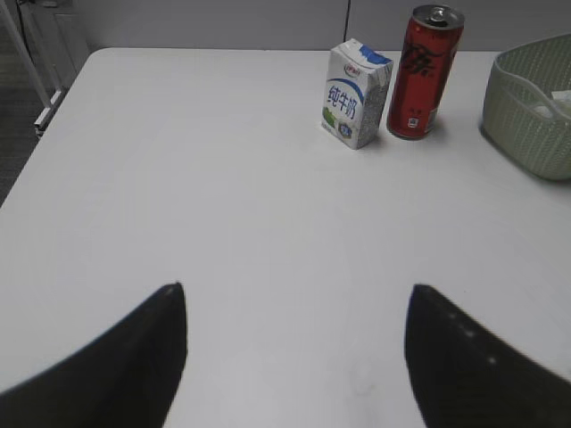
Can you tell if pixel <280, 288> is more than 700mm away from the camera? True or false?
false
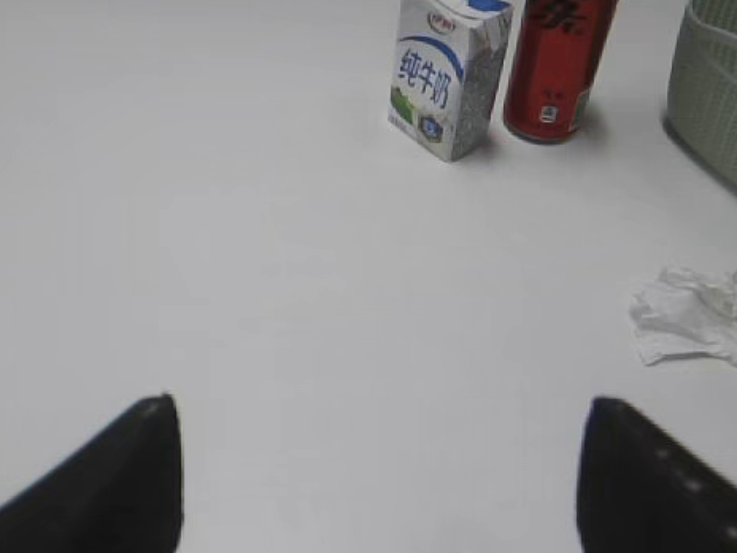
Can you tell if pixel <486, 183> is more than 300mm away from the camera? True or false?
true
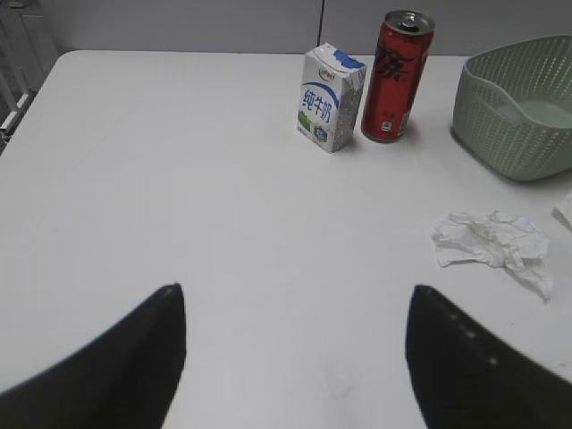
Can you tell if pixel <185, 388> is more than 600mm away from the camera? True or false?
false
